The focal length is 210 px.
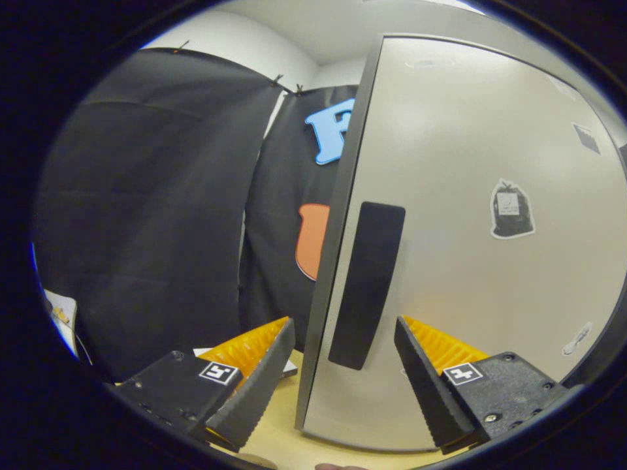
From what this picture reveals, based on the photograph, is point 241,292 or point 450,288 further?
point 241,292

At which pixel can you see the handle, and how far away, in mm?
[367, 284], 124 mm

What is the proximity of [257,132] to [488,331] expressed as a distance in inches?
39.77

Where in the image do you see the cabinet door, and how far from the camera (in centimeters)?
(478, 261), 11.3 centimeters

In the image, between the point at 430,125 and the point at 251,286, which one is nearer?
the point at 430,125

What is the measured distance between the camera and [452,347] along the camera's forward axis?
0.075 meters

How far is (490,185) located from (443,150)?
49 millimetres

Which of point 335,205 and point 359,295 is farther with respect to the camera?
point 335,205

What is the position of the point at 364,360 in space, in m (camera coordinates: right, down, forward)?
(0.033, 0.102, 0.122)

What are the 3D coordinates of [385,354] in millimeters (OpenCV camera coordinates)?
(58, 116, 144)

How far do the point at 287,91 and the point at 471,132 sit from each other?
42.82 inches

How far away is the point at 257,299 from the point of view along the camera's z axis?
85.0 cm

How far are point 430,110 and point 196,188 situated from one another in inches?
30.63

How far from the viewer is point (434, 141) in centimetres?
13.2

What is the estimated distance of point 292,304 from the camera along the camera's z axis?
2.493 feet

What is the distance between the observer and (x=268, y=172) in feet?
2.734

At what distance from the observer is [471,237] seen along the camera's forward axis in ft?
0.384

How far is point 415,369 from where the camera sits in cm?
7.6

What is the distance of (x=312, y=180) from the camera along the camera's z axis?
737mm
